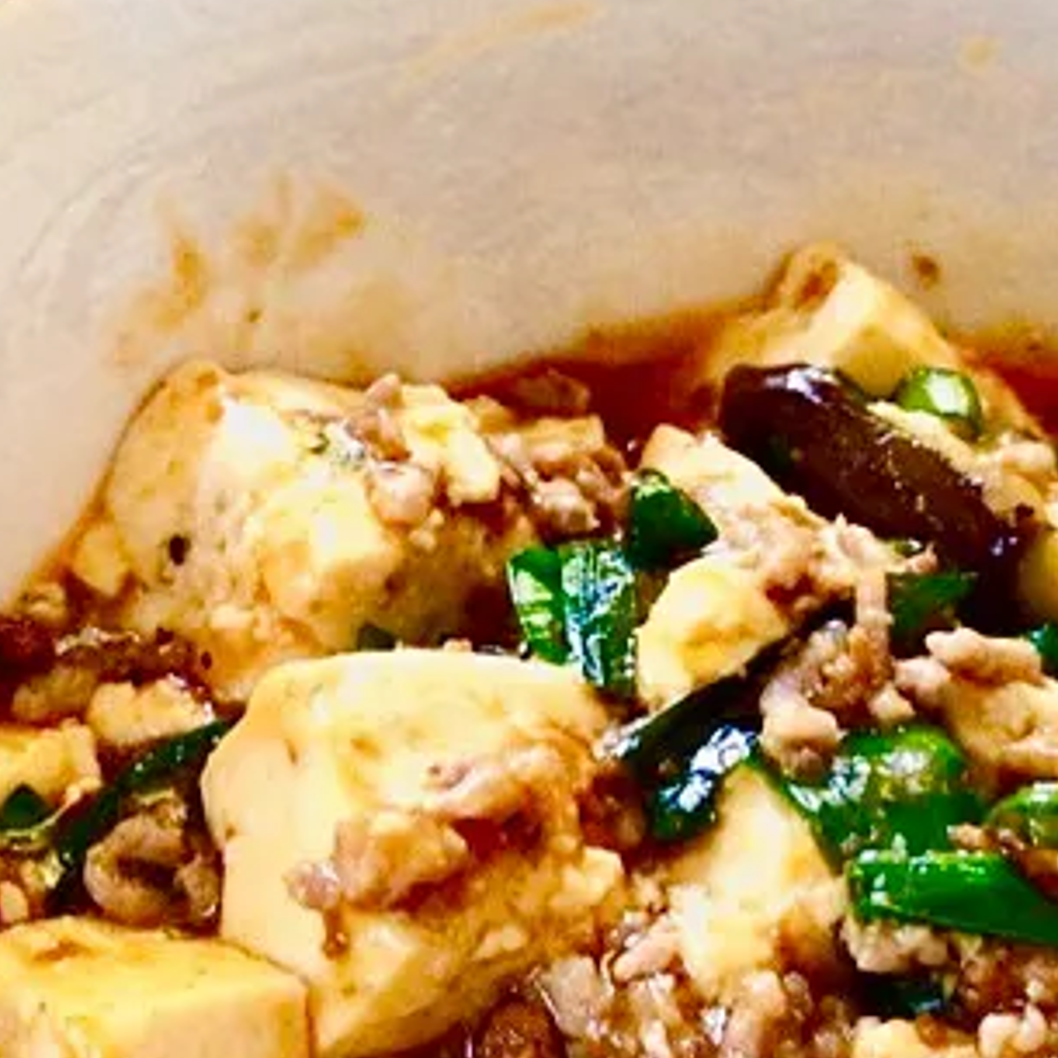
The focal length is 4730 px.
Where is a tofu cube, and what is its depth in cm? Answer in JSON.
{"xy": [289, 522], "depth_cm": 30.7}
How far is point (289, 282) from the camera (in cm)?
32.6
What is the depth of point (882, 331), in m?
0.325
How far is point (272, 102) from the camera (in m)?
0.319
